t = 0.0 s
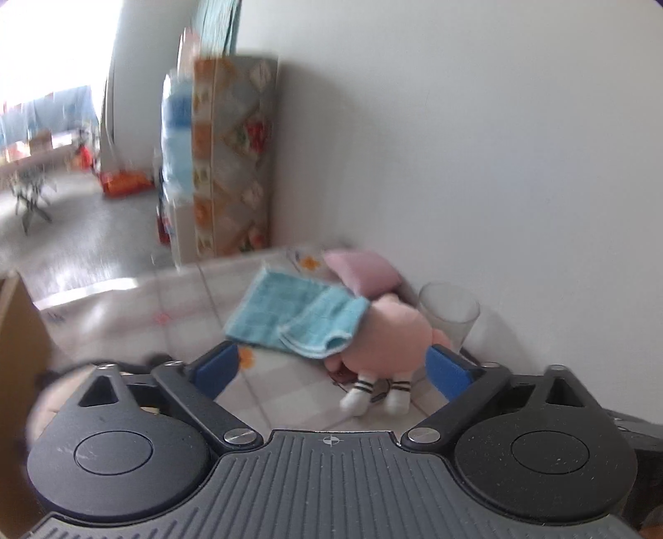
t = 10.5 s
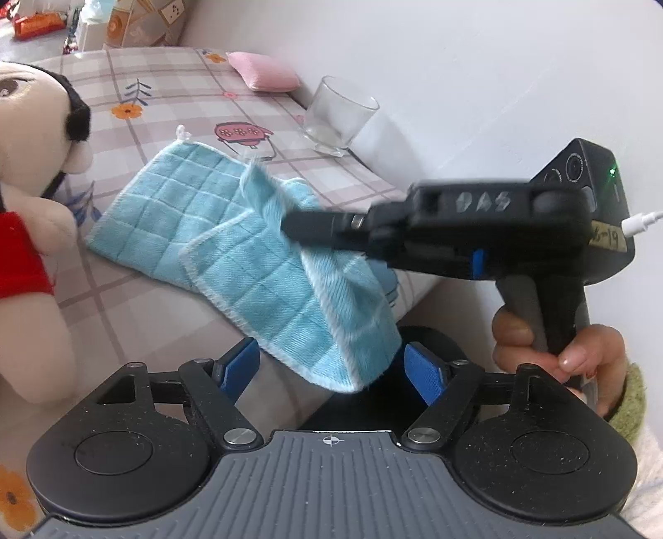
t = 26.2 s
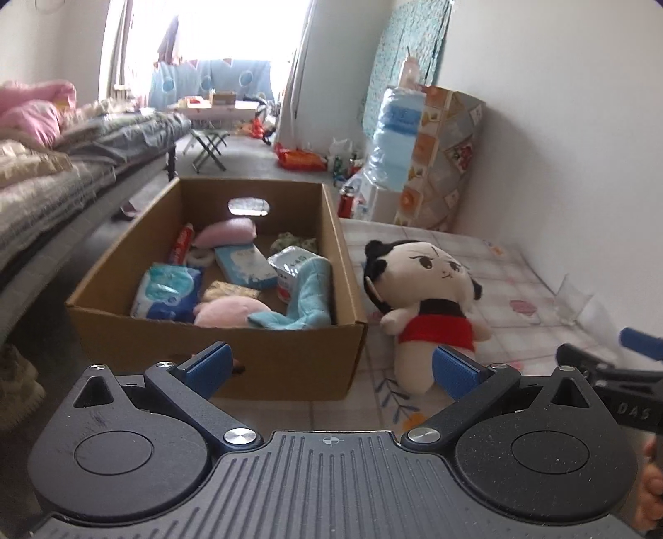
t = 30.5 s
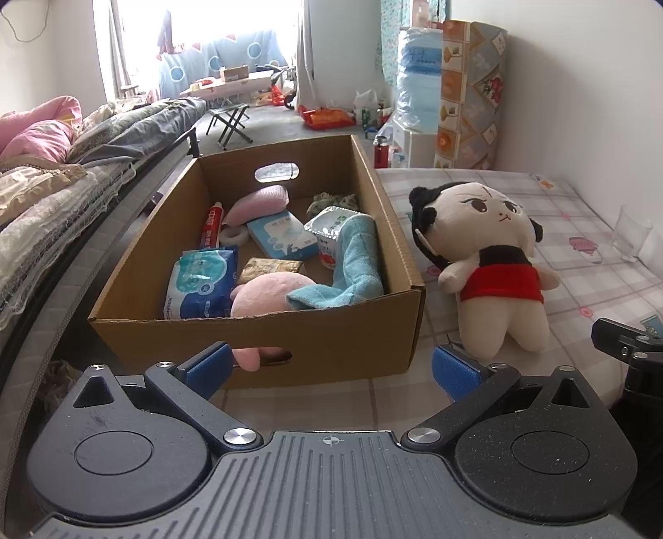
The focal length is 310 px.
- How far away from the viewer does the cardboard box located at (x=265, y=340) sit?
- 22.5 centimetres
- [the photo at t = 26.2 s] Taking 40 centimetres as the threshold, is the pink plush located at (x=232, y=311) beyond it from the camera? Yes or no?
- no
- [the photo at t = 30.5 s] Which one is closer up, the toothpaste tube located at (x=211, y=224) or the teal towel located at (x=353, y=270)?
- the teal towel
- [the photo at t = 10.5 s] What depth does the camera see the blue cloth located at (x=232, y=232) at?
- 19.7 centimetres
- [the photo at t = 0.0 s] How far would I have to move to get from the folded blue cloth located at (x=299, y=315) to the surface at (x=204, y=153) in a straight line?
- 49.3 centimetres
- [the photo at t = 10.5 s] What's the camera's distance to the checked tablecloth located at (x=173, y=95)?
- 28.2 centimetres
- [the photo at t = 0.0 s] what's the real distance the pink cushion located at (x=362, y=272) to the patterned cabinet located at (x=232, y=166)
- 40.7 centimetres
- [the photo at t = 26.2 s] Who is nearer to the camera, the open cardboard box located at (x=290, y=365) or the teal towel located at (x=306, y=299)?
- the open cardboard box
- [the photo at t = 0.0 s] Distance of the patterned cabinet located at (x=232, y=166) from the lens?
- 64.7 centimetres
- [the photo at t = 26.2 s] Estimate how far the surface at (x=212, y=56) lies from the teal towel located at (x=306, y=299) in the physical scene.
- 394.5 centimetres
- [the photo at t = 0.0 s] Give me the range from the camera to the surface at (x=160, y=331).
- 34.2 centimetres
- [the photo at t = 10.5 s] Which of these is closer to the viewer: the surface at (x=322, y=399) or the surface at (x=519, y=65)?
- the surface at (x=322, y=399)
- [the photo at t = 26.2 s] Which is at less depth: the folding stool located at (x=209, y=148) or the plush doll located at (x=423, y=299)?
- the plush doll
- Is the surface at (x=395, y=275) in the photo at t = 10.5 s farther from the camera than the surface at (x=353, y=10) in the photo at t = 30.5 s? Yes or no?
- no
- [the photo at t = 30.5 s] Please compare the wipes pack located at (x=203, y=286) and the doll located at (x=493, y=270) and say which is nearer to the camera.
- the doll
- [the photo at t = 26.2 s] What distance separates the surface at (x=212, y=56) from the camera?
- 288.8 centimetres
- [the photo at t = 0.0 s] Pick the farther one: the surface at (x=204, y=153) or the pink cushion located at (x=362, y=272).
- the surface at (x=204, y=153)
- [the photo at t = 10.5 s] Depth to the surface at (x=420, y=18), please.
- 27.0 centimetres
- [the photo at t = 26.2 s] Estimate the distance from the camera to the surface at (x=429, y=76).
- 121.6 centimetres
